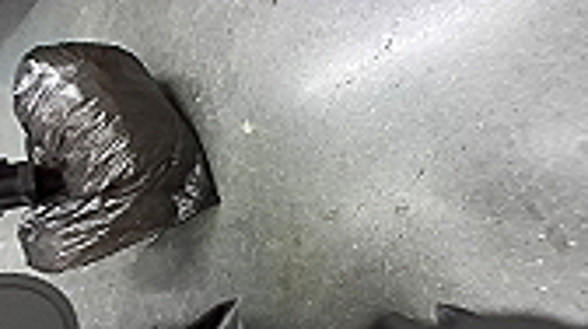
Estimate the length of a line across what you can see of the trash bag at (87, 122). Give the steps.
True span ≈ 27.6 cm
Edge pixels: (61, 42), (128, 245)
Span in the image = √((128 − 61)² + (245 − 42)²) = 214 px
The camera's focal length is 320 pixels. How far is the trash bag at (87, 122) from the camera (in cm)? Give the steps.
Depth = focal length × true span / span in the image = 320 × 27.6 / 214 = 41.3 cm
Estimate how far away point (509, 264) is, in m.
0.29
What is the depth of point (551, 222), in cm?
27.0
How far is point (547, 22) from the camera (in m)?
0.27
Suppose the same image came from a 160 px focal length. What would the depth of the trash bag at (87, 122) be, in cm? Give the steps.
Depth = focal length × true span / span in the image = 160 × 27.6 / 214 = 20.6 cm
